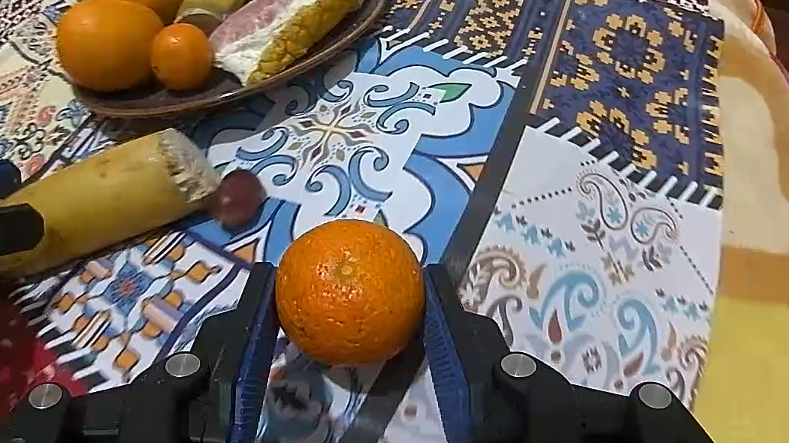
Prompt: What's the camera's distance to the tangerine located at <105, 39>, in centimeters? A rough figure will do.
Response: About 20 cm.

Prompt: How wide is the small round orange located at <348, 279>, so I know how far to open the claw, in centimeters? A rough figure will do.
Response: About 3 cm.

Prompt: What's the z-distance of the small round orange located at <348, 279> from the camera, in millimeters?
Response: About 99 mm.

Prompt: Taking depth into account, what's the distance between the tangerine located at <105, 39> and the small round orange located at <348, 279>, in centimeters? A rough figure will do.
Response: About 18 cm.

